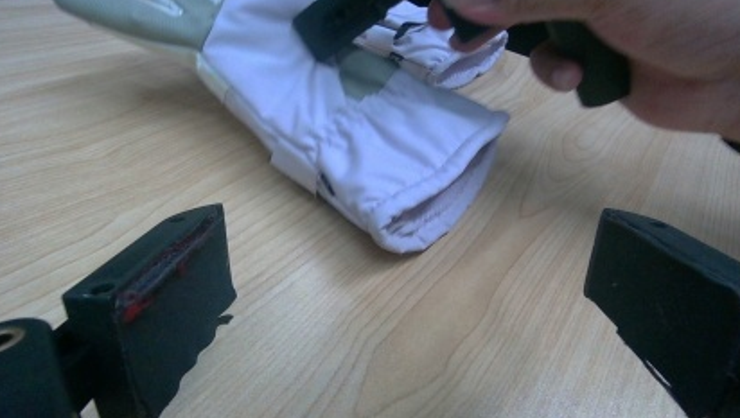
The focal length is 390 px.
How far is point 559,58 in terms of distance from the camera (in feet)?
0.571

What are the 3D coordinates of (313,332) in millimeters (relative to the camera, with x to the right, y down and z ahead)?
(-20, 44, 138)

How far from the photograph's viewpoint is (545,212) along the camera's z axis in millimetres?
206

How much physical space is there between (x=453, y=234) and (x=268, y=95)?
0.109m

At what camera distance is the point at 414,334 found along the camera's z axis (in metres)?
0.141

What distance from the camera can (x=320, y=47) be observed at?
18.8cm

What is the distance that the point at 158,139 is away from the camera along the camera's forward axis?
0.215 m

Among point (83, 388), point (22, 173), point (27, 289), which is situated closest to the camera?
point (83, 388)

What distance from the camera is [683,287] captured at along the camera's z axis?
0.210 ft

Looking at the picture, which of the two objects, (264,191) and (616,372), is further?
(264,191)

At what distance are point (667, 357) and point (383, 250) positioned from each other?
114 millimetres

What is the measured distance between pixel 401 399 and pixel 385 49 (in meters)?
0.239

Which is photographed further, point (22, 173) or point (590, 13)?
point (22, 173)

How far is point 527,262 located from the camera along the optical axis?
176 millimetres

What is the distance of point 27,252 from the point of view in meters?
0.149

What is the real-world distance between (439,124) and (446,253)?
0.058 metres

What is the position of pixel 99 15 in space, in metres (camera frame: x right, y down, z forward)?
(-0.138, -0.099, 0.198)

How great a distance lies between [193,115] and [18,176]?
0.295 ft

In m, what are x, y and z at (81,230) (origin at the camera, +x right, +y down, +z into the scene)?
(-0.119, 0.009, 0.160)

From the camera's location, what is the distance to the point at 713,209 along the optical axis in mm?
226

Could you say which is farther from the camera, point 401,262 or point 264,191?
point 264,191

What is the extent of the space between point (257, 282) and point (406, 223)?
0.064 metres

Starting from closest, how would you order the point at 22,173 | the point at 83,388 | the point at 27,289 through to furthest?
the point at 83,388, the point at 27,289, the point at 22,173
